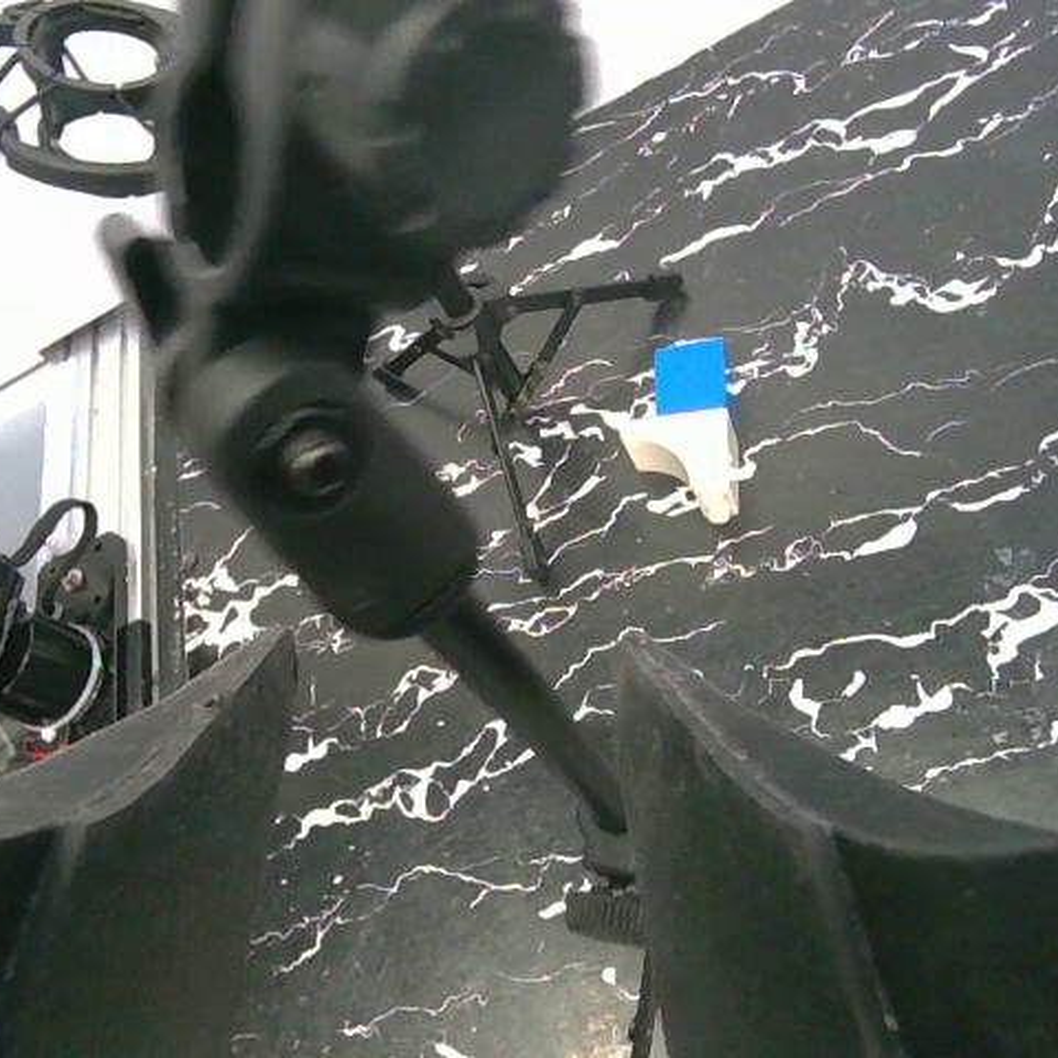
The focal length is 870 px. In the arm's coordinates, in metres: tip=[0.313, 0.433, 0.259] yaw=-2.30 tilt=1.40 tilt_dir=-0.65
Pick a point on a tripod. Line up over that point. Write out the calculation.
Tripod: pixel (474, 318)
Where the gripper would land: (707, 866)
Error right in the image: about -0.057 m
Error up in the image: about 0.227 m
Image right, in the arm's axes = (cos(yaw), sin(yaw)) = (cos(-2.30), sin(-2.30)) = (-0.666, -0.746)
Image up, in the arm's axes = (-sin(yaw), cos(yaw)) = (0.746, -0.666)
Move = error right * image right + error up * image up = -0.057 * (-0.666, -0.746) + 0.227 * (0.746, -0.666) = (0.207, -0.109) m
Goal = tip + move = (0.313, 0.433) + (0.207, -0.109) = (0.520, 0.324) m
Length of the move = sqrt(0.207^2 + (-0.109)^2) = 0.234 m
Lined up before moving (within 0.02 m)? 0.234 >= 0.02, so no
